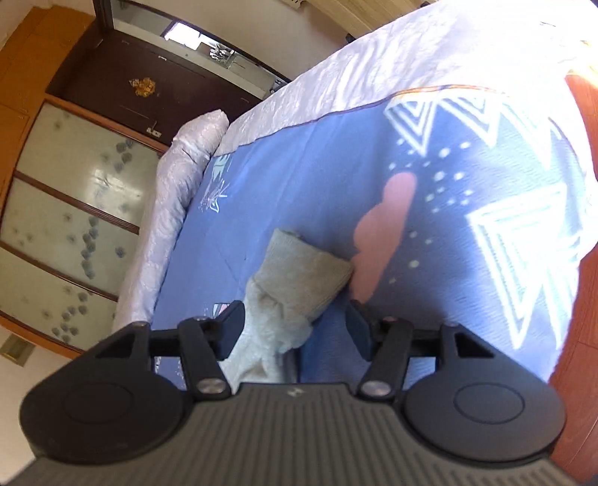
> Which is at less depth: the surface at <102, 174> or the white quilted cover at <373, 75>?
white quilted cover at <373, 75>
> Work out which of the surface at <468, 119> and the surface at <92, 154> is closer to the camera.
surface at <468, 119>
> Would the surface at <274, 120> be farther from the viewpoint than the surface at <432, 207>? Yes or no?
Yes
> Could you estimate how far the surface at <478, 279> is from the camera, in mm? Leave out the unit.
105
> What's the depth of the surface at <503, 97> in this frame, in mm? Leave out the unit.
108
